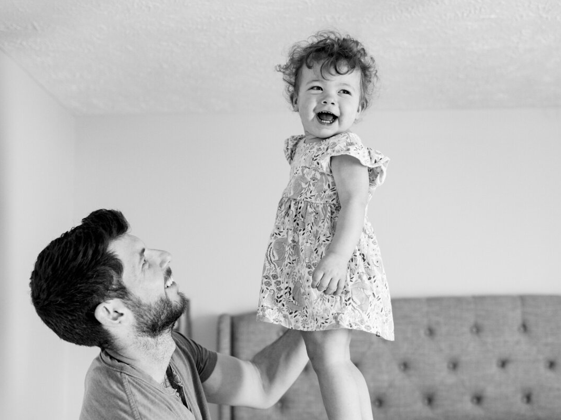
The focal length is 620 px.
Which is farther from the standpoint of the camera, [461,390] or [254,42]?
[461,390]

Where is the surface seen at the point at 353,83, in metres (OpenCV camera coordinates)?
(0.16, -0.28, 1.33)

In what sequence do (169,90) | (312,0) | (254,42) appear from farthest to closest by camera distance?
(169,90), (254,42), (312,0)

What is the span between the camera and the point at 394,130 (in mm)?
2559

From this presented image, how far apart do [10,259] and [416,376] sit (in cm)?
154

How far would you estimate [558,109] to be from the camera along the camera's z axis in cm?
257

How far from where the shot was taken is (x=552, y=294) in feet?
8.23

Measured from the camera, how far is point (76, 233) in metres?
1.28

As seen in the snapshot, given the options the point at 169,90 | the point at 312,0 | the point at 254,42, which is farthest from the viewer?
the point at 169,90

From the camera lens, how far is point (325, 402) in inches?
50.9

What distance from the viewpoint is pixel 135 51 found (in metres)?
1.82

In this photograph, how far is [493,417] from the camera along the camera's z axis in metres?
2.40

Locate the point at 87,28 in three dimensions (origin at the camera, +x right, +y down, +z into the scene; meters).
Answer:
(-0.51, -0.48, 1.64)

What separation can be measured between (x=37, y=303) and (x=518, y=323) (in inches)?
74.0

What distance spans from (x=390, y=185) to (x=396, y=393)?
836 mm

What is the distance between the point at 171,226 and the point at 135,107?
50 cm

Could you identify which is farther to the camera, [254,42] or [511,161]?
[511,161]

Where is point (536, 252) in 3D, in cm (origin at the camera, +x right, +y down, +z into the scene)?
(106, 18, 253)

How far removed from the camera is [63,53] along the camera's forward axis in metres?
1.81

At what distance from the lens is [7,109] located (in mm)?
1806

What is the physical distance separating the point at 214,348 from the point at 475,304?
1.06 meters

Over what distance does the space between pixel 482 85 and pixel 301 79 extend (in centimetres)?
110
